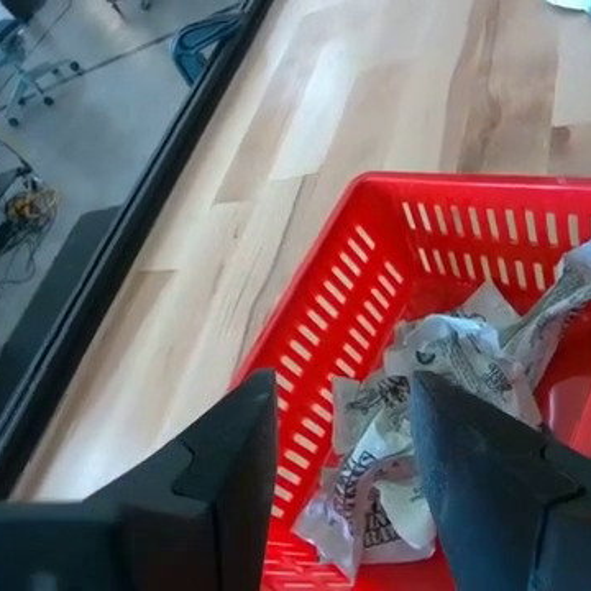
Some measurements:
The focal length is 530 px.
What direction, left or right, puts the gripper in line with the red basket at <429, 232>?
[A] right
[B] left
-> [A]
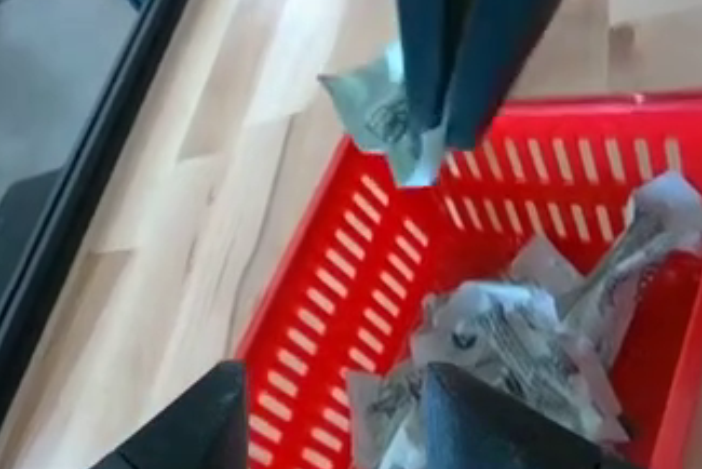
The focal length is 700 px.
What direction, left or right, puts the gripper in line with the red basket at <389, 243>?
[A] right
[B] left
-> [A]
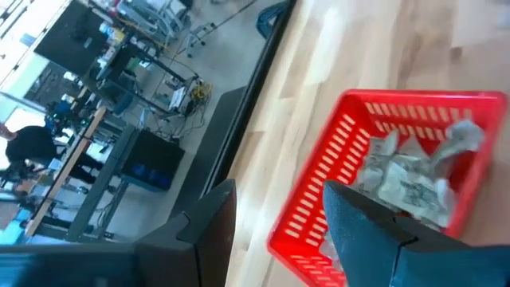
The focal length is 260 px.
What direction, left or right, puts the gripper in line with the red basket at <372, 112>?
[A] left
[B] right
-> [B]
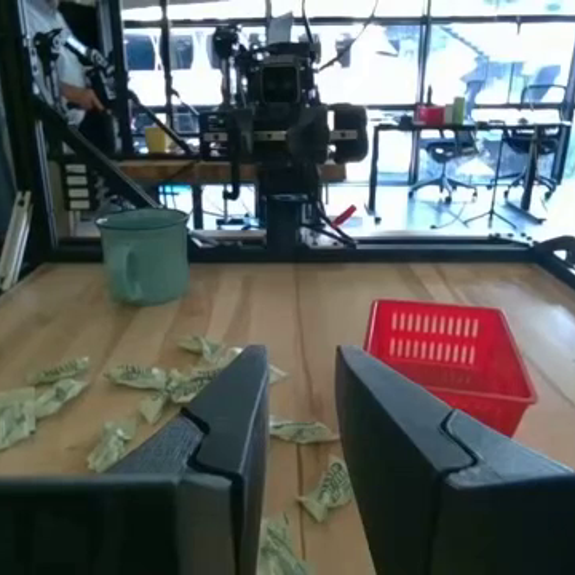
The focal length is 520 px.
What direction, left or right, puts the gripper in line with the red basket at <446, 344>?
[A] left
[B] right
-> [B]
